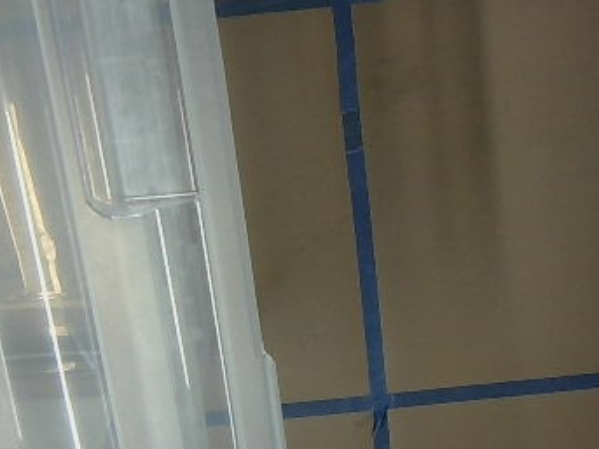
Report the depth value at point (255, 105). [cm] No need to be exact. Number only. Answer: 45
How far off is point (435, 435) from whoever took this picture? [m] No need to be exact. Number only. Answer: 0.50
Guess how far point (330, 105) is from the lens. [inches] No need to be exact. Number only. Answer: 18
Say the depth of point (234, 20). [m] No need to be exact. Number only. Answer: 0.44
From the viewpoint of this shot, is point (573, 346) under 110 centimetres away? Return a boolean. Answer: true
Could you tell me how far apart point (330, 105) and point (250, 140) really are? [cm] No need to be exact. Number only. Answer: 5
